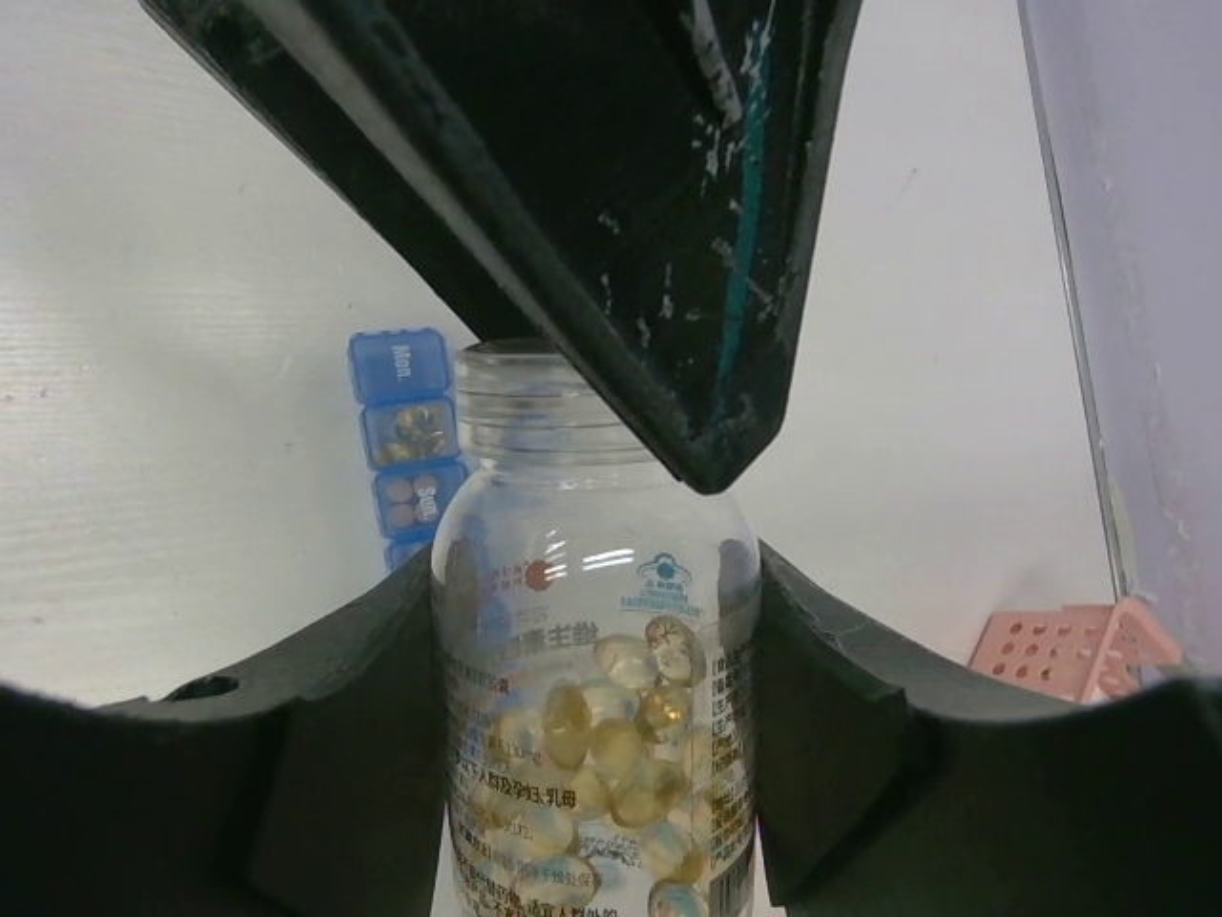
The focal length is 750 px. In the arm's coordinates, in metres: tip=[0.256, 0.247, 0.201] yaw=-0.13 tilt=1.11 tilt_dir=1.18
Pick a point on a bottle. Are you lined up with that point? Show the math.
Bottle: at (596, 587)
Going straight down, the gripper lands at: (396, 563)
Offset right in the picture ≈ -0.026 m (measured in the arm's xy plane; from this camera angle, the point appears right of the landing spot)
Offset up in the picture ≈ -0.007 m
Picture right, in the arm's axes = (cos(yaw), sin(yaw)) = (cos(-0.13), sin(-0.13)) = (0.992, -0.130)
Picture up, in the arm's axes = (-sin(yaw), cos(yaw)) = (0.130, 0.992)
Move = offset right × picture right + offset up × picture up = -0.026 × (0.992, -0.130) + (-0.007) × (0.130, 0.992) = (-0.027, -0.004) m
New position = tip + move = (0.256, 0.247) + (-0.027, -0.004) = (0.229, 0.243) m
Length of the move = √((-0.027)² + (-0.004)²) = 0.027 m
Lined up (within 0.02 m)? 0.027 ≥ 0.02, so no
